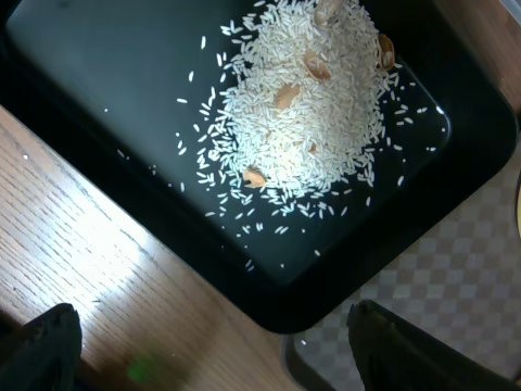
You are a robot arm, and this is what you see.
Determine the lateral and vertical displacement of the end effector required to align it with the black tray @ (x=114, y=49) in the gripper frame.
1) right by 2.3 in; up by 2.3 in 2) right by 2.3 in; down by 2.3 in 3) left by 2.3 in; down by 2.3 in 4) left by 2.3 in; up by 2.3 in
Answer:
4
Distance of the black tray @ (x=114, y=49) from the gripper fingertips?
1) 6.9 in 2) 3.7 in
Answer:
1
